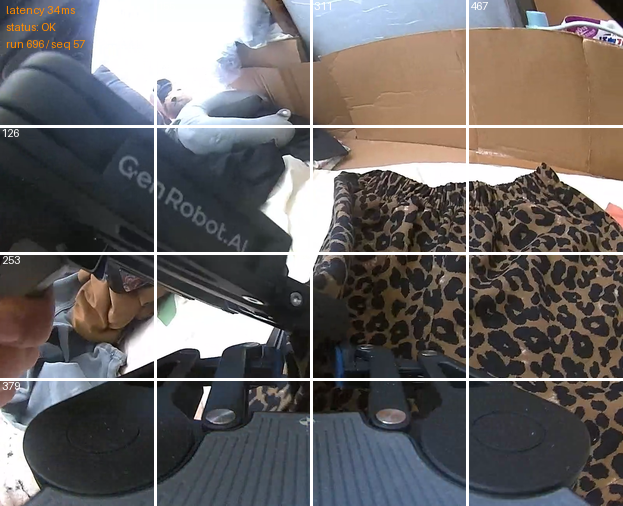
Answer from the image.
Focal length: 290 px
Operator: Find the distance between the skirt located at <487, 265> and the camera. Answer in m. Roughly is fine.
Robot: 0.24
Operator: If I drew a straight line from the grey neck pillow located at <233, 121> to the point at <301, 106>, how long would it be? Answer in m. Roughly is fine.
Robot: 0.20
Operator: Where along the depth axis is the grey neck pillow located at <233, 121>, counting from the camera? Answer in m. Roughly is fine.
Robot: 0.53
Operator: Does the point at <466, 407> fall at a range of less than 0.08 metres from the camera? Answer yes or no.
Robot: yes
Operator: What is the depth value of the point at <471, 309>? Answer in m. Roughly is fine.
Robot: 0.21
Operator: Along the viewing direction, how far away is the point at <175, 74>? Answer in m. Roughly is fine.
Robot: 0.60
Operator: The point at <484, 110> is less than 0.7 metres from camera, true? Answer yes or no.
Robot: yes
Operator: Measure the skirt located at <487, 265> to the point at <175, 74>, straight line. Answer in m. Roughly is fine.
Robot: 0.83
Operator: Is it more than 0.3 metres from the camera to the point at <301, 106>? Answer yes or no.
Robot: yes
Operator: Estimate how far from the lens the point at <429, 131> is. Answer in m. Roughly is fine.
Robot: 0.48
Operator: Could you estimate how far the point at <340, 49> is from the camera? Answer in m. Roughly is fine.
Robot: 0.48
